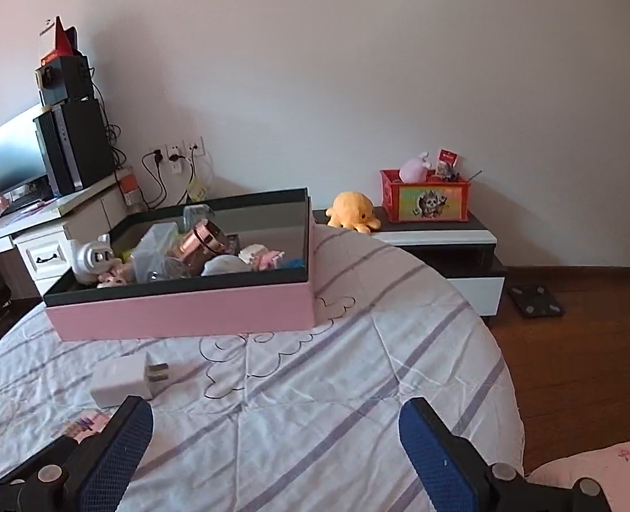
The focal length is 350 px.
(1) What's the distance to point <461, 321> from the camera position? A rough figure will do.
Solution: 28 centimetres
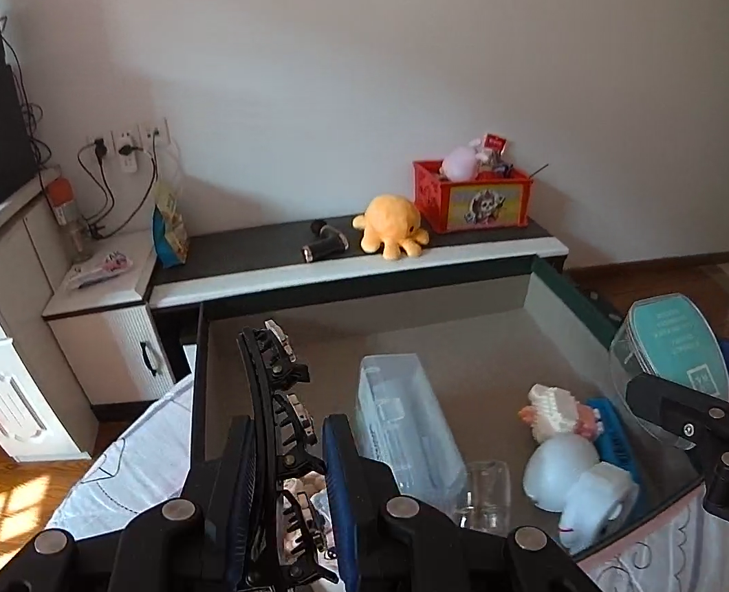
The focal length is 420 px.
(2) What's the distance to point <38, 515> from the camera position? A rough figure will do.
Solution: 78 centimetres
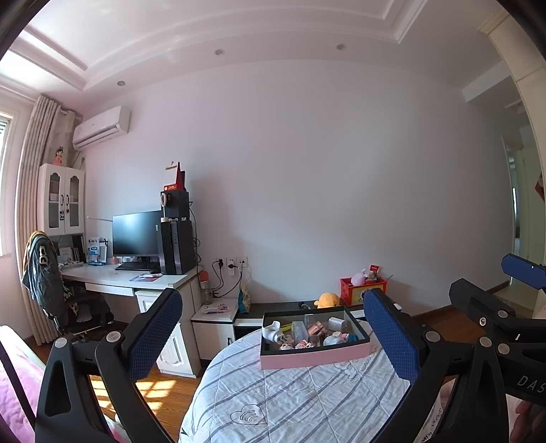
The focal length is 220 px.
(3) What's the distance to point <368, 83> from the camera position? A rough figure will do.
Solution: 167 centimetres
